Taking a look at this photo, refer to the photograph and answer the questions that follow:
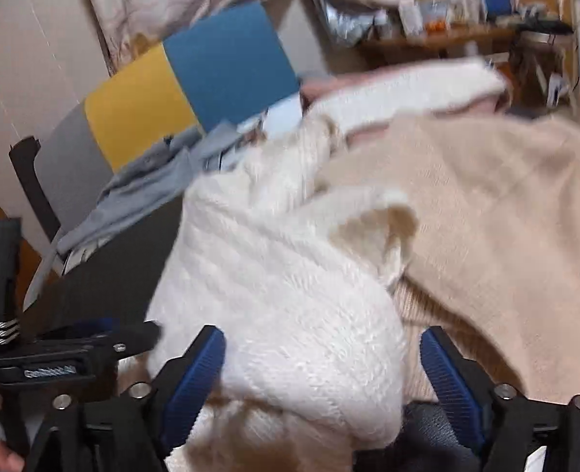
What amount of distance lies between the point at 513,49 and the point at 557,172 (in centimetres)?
145.7

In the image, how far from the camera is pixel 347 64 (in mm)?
1215

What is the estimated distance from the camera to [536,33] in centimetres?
76.2

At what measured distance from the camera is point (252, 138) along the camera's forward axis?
0.827 m

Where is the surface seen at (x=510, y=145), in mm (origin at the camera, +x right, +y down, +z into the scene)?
(160, -69, 168)

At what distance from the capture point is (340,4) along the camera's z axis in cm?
97.6

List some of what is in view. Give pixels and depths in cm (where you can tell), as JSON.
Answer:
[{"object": "cluttered desk", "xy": [458, 32], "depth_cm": 79.9}, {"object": "sweater", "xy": [283, 289]}, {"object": "beige cloth", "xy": [516, 217], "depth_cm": 15.0}]

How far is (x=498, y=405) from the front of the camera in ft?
0.178

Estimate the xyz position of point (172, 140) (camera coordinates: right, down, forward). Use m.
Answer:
(-0.404, -0.323, 0.925)

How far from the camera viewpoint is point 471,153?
0.181 meters

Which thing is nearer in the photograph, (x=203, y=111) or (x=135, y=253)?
(x=135, y=253)

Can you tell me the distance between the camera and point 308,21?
1081 millimetres

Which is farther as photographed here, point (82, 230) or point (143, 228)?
point (82, 230)

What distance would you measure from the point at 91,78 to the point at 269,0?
33.17 inches

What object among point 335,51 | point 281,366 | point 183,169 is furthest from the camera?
point 335,51

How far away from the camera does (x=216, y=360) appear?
103 millimetres

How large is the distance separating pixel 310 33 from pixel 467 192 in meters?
1.289

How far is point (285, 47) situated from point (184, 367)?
1.378 metres
